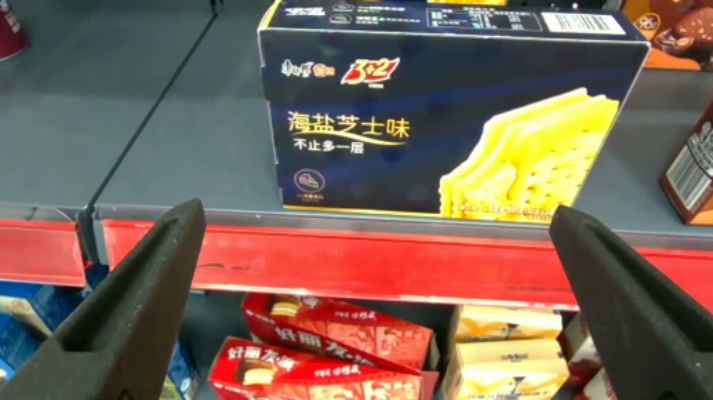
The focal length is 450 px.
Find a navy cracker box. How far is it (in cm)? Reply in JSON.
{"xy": [444, 104], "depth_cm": 19.6}
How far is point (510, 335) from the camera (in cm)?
50.7
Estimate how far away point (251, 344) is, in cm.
51.3
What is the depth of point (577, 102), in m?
0.19
